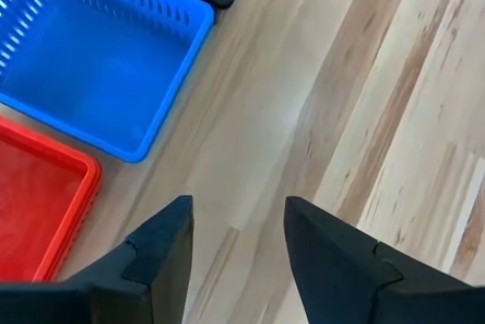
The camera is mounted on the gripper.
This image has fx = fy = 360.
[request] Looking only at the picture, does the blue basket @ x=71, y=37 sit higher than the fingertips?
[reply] yes
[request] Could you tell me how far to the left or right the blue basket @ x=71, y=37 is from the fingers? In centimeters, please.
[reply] left 12.9cm
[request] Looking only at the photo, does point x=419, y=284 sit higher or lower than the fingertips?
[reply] lower
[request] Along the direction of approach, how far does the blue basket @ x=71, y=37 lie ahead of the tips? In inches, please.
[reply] 8.3in
